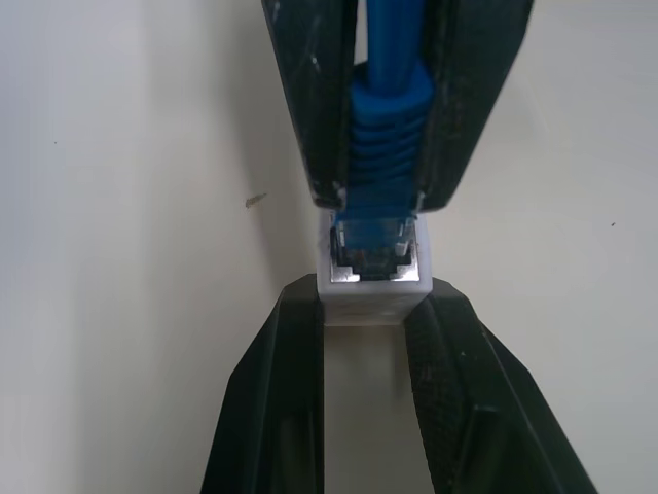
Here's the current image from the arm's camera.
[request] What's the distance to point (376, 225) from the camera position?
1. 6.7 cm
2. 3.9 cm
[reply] 1
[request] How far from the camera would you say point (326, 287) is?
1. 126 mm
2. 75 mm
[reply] 2
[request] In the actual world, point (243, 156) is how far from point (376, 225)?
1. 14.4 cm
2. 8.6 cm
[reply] 2
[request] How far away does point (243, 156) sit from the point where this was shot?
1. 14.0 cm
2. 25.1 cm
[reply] 1
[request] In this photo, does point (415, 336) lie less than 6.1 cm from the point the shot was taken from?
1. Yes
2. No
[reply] 2
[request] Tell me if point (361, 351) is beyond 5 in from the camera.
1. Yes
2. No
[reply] 2
